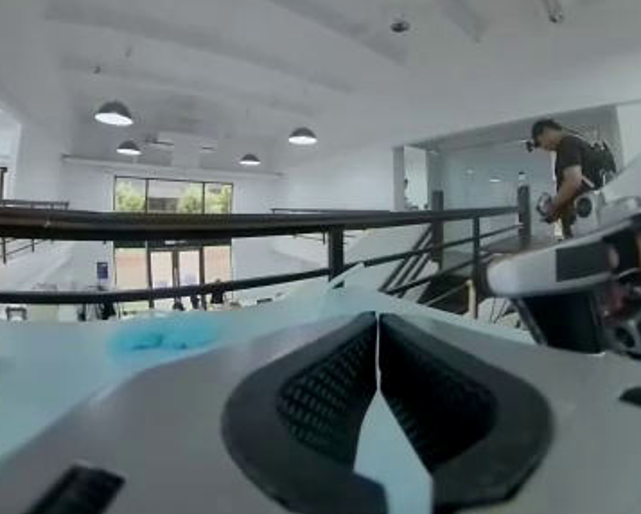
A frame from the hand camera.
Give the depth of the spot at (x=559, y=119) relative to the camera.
That's 248.8 cm.
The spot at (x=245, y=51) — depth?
It's roughly 388.9 cm from the lens.
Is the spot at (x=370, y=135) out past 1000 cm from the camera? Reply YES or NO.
NO
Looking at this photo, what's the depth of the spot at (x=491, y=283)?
About 15.0 cm from the camera.
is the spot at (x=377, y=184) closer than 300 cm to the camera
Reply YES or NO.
NO
